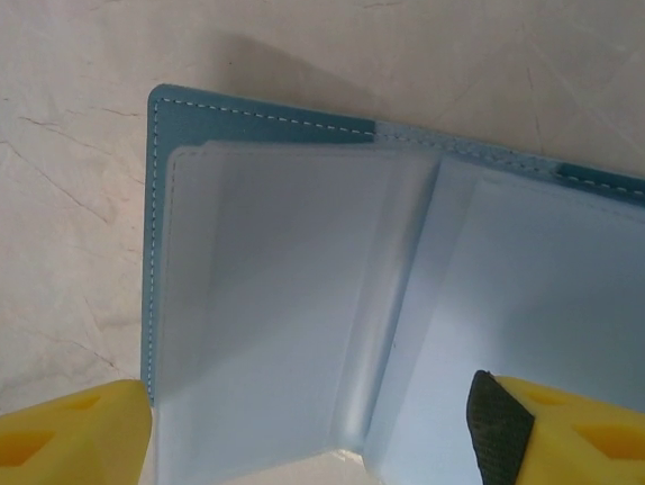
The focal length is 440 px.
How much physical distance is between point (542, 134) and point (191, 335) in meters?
0.089

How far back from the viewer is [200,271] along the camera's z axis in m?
0.089

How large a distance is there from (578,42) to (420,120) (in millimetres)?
35

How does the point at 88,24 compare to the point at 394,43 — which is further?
the point at 88,24

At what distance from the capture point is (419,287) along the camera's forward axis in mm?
109

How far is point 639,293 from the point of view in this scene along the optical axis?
8.4 centimetres

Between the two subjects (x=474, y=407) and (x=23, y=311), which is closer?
(x=474, y=407)

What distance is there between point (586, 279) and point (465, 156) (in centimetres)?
3.6

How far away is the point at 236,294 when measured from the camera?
9.5 cm

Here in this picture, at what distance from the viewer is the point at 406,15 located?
103mm

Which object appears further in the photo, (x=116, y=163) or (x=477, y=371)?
(x=116, y=163)

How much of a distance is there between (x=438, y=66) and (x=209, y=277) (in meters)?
0.071

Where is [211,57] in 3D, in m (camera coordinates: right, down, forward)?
(-0.032, -0.054, 0.126)

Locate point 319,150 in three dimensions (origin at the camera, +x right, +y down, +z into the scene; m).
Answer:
(-0.001, -0.019, 0.091)

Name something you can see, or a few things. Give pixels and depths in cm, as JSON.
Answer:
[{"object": "flat slate-blue folding card holder", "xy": [180, 109], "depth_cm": 11.1}]

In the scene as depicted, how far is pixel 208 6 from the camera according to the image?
12.1 centimetres

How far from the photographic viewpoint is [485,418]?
0.285 feet

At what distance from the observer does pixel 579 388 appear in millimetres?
94
